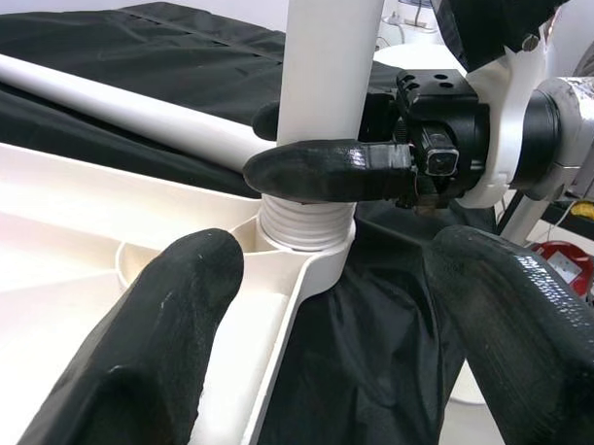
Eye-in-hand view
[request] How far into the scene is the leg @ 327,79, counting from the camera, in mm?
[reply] 156 mm
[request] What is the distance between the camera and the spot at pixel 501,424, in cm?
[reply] 6.9 cm
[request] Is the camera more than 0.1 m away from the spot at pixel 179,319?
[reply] no
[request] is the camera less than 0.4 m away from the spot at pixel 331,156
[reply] yes
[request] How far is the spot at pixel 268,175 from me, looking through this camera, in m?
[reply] 0.173 m
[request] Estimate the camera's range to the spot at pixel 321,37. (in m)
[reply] 0.147 m
